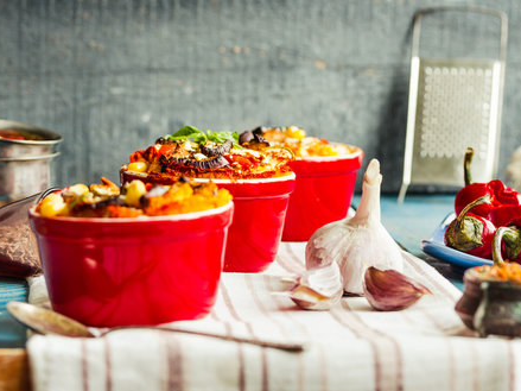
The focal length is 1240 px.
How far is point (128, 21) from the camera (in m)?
1.171
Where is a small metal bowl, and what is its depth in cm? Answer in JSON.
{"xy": [514, 306], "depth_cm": 55.9}
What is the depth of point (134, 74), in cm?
118.8
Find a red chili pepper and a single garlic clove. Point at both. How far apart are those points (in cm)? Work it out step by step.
Red chili pepper: pixel (497, 195), depth: about 80.6 cm
Single garlic clove: pixel (392, 289), depth: about 62.9 cm
Difference in the image plane: about 9.7 cm
Depth difference = 80.6 - 62.9 = 17.7 cm
Total distance = sqrt(difference in the image plane^2 + depth difference^2) = sqrt(9.7^2 + 17.7^2) = 20.2 cm
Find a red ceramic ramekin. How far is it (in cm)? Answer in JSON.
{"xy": [134, 266], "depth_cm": 57.7}
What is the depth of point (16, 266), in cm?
70.8
